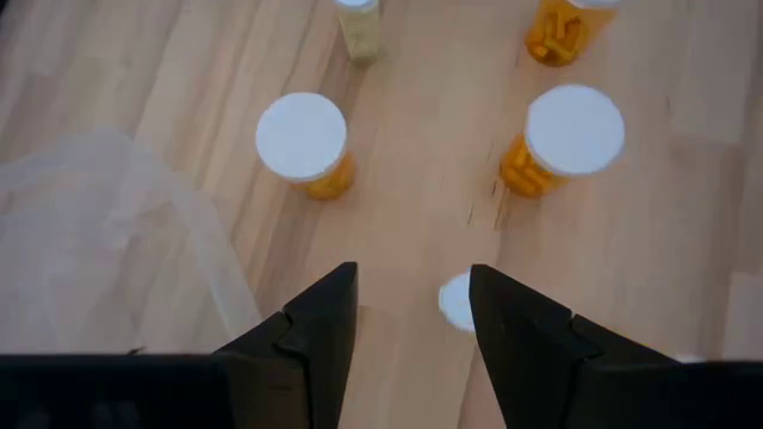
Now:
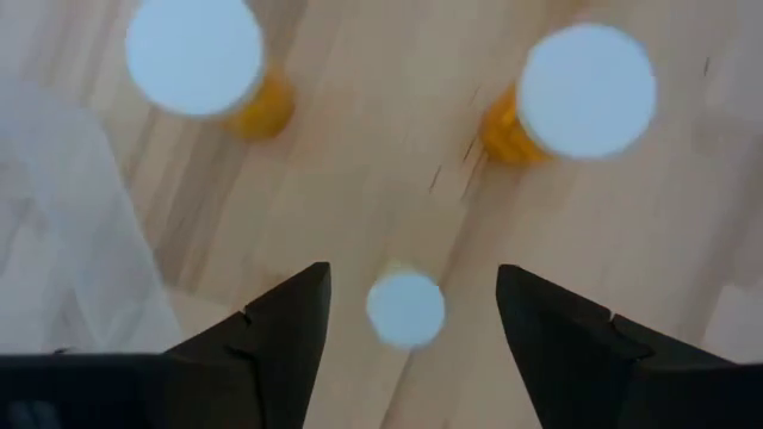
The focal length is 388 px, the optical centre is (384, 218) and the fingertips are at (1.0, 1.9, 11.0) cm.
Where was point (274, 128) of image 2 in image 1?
[343, 189]
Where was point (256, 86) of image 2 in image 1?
[342, 154]
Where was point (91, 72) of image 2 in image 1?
[203, 166]
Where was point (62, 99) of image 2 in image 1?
[184, 187]
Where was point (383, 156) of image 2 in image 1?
[427, 201]
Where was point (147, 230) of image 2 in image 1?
[249, 278]
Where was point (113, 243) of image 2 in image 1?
[223, 291]
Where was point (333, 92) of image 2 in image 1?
[384, 157]
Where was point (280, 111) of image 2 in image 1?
[349, 175]
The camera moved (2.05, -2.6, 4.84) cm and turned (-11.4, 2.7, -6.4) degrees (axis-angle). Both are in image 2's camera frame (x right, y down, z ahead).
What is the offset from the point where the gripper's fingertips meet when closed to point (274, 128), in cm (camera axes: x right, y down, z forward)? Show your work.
In image 1: (343, 189)
Lens distortion: small
With the camera's turn undone = (343, 189) rotated by (11.4, -2.7, 6.4) degrees = (331, 103)
Parallax in x = 331 - 274 = 57 px
Pixels from centre = 331 - 384 = -53 px
Depth = (focal length · move right - pixels from centre · move ahead) / parallax = (388 · 2.05 - (-53) · 4.84) / 57 = (795.4 - (-256.52)) / 57 = 1051.92 / 57 = 18.5 cm
Right of the camera = (x - centre x) · depth / focal length = (274 - 384) · 18.5 / 388 = -5.2 cm
Down from the camera = (y - centre y) · depth / focal length = (128 - 218) · 18.5 / 388 = -4.3 cm
Offset = (right, down, depth) - fingertips = (-5.2, -4.3, 18.5) - (1.0, 1.9, 11.0) = (-6.2, -6.2, 7.5) cm
Between the fingers? no
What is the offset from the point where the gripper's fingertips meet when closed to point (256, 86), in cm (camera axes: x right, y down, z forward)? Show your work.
In image 1: (342, 154)
Lens distortion: small
With the camera's turn undone = (342, 154) rotated by (11.4, -2.7, 6.4) degrees = (333, 65)
Parallax in x = 333 - 256 = 77 px
Pixels from centre = 333 - 384 = -51 px
Depth = (focal length · move right - pixels from centre · move ahead) / parallax = (388 · 2.05 - (-51) · 4.84) / 77 = (795.4 - (-246.84)) / 77 = 1042.24 / 77 = 13.5 cm
Right of the camera = (x - centre x) · depth / focal length = (256 - 384) · 13.5 / 388 = -4.5 cm
Down from the camera = (y - centre y) · depth / focal length = (86 - 218) · 13.5 / 388 = -4.6 cm
Offset = (right, down, depth) - fingertips = (-4.5, -4.6, 13.5) - (1.0, 1.9, 11.0) = (-5.5, -6.5, 2.5) cm
Between the fingers? no
